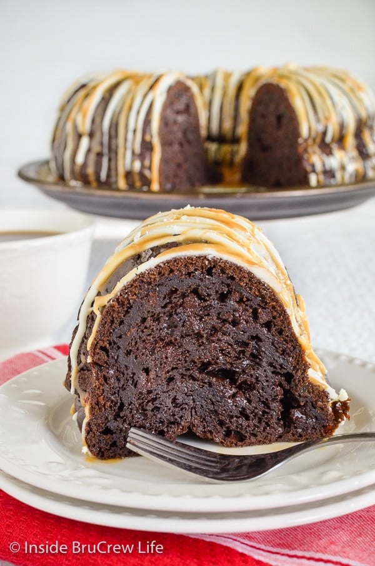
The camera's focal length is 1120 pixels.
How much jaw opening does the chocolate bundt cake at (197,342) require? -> Around 9.6 centimetres
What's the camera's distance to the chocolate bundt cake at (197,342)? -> Around 39.0 centimetres
